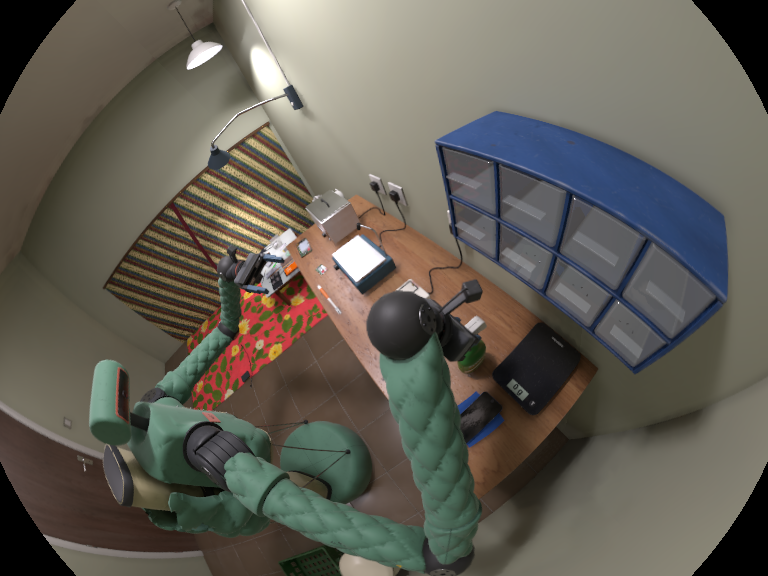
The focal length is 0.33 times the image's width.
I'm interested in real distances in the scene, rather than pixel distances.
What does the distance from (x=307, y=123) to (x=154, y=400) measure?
1.442m

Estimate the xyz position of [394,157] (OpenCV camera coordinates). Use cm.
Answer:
(3.4, -41.9, 74.2)

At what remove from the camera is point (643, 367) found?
0.197 meters

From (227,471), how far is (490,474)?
1.996ft

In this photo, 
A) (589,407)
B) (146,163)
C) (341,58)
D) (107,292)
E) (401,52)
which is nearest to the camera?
(401,52)

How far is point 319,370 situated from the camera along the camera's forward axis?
167.4 centimetres

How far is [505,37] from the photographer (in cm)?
20.6

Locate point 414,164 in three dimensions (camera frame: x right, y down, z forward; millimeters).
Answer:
(90, -362, 682)

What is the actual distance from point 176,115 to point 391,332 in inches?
97.63

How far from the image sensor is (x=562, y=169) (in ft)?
0.671

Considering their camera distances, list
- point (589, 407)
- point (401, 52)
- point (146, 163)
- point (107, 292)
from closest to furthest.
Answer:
point (401, 52), point (589, 407), point (146, 163), point (107, 292)

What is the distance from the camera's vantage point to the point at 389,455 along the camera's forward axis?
1.213 metres

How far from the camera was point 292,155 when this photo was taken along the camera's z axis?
2057mm

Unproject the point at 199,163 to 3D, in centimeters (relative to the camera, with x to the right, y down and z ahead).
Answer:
(-162.6, -109.7, 163.4)

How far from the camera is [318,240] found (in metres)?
1.191

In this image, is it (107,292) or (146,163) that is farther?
(107,292)

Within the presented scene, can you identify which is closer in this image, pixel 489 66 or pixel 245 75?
pixel 489 66

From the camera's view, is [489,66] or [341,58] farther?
[341,58]

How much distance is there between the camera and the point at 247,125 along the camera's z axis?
1700mm

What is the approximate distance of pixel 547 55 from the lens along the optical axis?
0.184 meters

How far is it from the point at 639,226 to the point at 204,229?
274.0 centimetres

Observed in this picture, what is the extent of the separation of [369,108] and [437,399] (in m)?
0.767

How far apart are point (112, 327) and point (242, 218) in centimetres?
212.3
